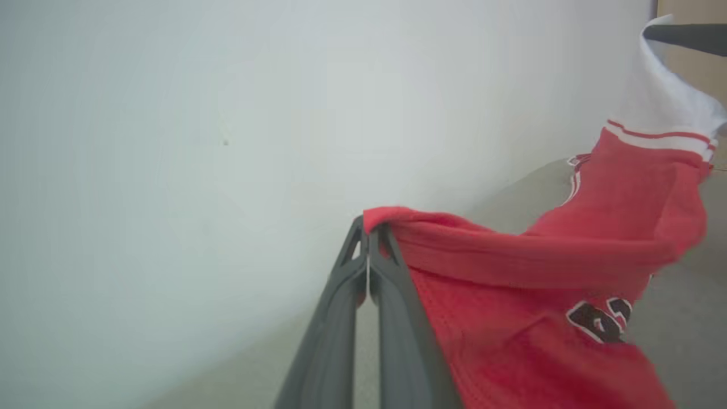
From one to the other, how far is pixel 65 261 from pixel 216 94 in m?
0.320

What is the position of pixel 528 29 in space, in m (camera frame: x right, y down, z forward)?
(0.402, -0.459, 0.653)

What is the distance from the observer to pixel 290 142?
47.1 cm

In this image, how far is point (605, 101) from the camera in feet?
2.839

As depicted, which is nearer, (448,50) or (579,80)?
(448,50)

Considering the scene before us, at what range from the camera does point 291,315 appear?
0.538 m

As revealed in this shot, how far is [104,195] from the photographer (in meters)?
0.371

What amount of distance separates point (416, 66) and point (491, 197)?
384 millimetres

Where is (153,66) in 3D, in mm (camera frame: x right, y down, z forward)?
(-282, -202, 356)

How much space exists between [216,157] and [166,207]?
10.6cm

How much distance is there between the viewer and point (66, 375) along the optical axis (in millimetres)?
387

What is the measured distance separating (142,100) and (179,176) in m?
0.111

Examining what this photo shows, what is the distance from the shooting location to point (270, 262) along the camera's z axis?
50.0 centimetres

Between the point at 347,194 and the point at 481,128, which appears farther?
the point at 481,128

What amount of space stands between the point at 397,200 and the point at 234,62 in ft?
1.246

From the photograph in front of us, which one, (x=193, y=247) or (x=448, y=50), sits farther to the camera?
(x=448, y=50)

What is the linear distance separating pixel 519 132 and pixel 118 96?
2.722ft

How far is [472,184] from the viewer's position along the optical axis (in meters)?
0.689

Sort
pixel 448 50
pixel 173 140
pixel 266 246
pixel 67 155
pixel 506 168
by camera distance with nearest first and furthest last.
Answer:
pixel 67 155 → pixel 173 140 → pixel 266 246 → pixel 448 50 → pixel 506 168

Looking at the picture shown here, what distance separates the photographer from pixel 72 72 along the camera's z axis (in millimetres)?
294

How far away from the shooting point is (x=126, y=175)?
0.377m

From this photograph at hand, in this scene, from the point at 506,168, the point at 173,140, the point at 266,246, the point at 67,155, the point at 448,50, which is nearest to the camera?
the point at 67,155

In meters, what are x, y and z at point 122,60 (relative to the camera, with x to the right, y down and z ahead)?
(-0.309, -0.201, 0.336)
